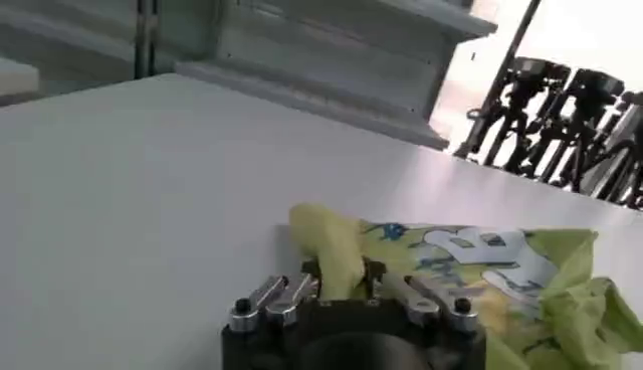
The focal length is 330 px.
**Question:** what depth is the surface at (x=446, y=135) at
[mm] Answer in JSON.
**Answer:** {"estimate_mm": 1476}

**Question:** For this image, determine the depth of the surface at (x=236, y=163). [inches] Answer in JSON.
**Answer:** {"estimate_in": 13.4}

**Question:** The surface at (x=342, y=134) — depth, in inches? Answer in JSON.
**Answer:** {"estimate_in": 22.0}

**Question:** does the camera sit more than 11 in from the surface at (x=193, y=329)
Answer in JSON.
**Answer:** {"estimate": false}

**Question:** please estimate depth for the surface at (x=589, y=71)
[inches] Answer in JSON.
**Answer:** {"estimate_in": 44.0}

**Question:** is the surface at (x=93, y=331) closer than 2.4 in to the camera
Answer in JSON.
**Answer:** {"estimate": false}

